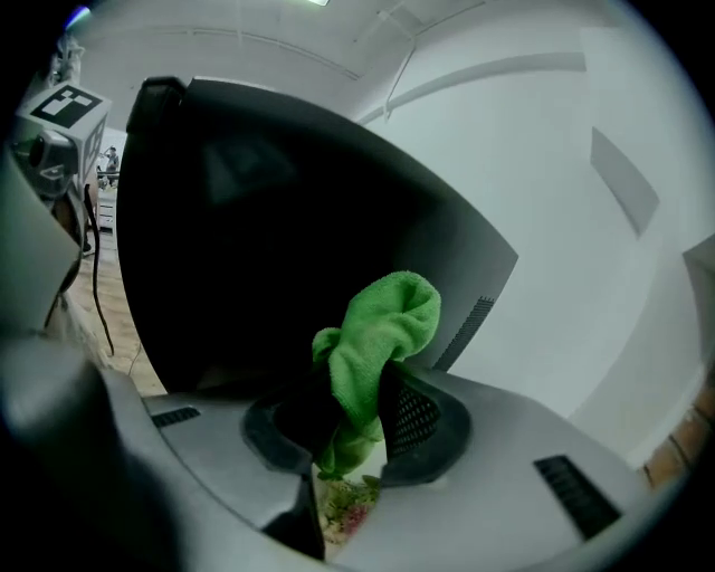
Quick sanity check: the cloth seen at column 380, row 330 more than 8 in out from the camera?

no

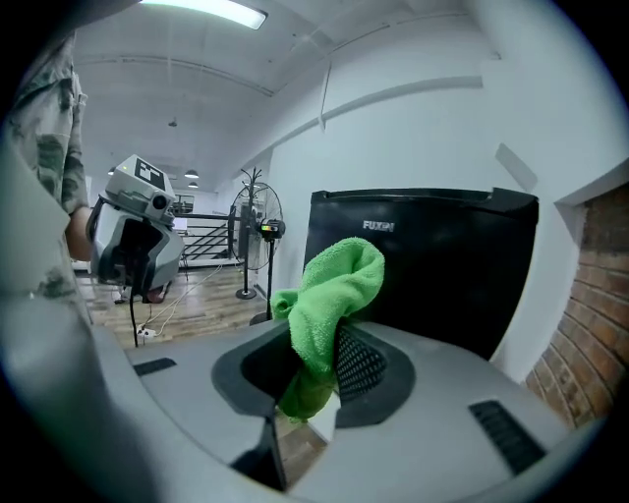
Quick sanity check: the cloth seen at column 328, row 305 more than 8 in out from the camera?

no

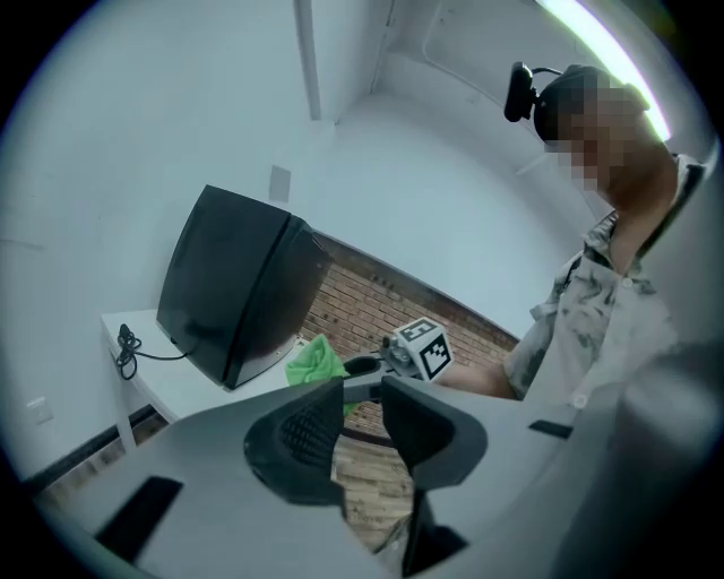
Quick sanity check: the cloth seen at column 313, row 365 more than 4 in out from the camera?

yes

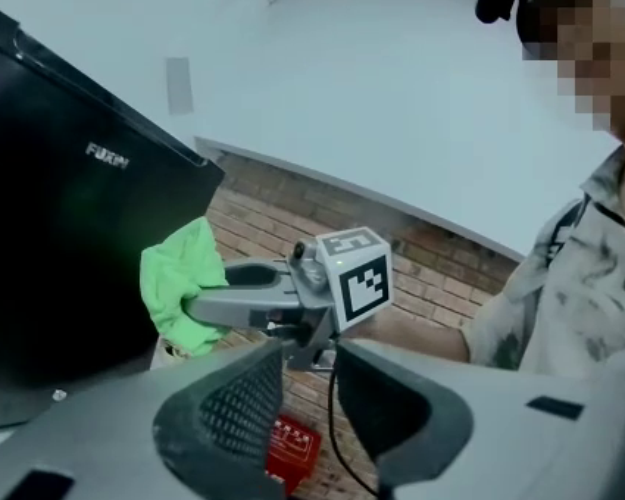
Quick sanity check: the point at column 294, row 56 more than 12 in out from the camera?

yes

